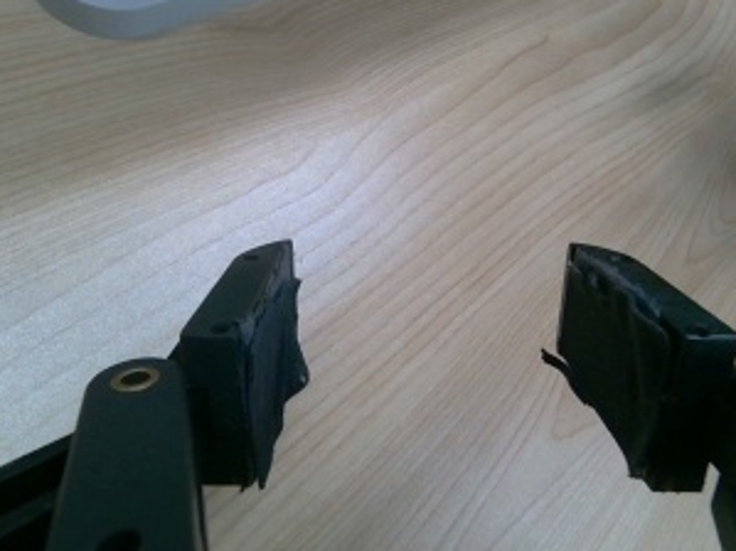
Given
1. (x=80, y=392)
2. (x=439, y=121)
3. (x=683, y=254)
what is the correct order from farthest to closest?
(x=683, y=254) → (x=439, y=121) → (x=80, y=392)

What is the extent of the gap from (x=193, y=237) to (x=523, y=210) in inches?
5.08

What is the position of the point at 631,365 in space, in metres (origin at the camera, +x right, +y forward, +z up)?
(0.039, 0.077, -0.013)

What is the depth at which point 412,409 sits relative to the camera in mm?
165

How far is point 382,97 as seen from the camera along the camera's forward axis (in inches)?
8.08

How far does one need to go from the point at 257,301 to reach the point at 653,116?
278mm

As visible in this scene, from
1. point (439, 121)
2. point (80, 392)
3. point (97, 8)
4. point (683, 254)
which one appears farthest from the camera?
point (683, 254)

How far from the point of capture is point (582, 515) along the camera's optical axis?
177 mm

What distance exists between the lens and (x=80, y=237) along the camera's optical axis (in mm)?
142

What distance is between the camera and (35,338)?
13.0 centimetres

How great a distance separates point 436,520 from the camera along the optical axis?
15.6cm

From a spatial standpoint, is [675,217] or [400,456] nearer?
[400,456]

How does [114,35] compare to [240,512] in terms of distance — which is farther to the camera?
[114,35]

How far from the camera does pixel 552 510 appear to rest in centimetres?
17.3

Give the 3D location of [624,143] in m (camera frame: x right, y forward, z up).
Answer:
(0.127, 0.261, 0.065)

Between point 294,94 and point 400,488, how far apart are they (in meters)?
0.13

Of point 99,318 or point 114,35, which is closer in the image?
point 99,318

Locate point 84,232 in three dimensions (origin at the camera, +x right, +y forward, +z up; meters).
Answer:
(-0.076, 0.143, 0.012)

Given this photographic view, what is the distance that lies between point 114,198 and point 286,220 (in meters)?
0.05

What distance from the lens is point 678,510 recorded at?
195 millimetres

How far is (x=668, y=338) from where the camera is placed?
2.72 inches

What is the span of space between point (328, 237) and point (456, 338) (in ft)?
0.18
